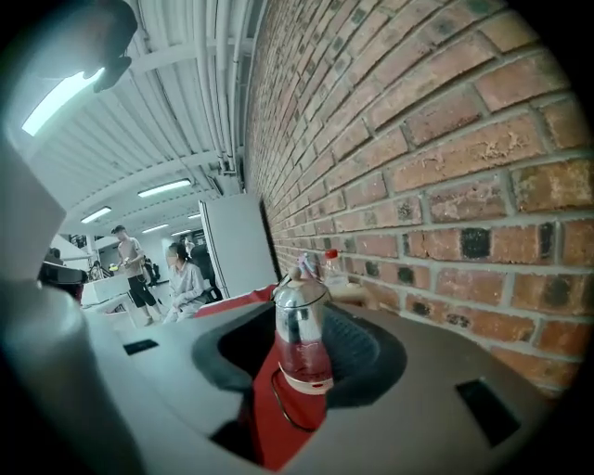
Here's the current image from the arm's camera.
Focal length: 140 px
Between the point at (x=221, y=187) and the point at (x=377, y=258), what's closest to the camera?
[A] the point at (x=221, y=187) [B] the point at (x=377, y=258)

[B]

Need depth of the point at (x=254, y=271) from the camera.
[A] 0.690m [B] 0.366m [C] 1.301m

[C]

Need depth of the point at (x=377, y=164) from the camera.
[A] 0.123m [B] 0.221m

[B]

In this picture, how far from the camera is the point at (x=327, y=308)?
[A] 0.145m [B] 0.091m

[B]

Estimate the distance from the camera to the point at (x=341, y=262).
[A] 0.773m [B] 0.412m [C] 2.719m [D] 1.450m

[B]

